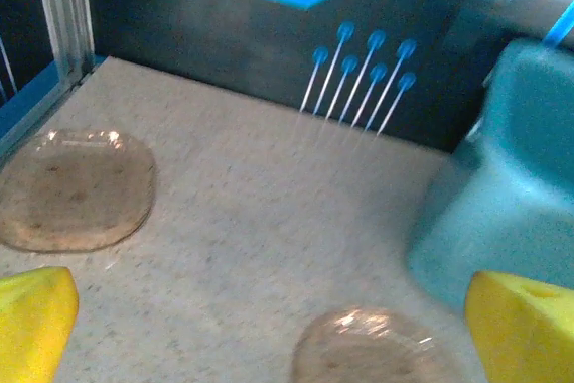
How far to the left or right of where the gripper is pointing is the thin translucent plate near (75, 190) in inches? -> left: 7.5 inches
What is the distance between the camera and the thin translucent plate near (75, 190) in inches? -> 14.9 inches
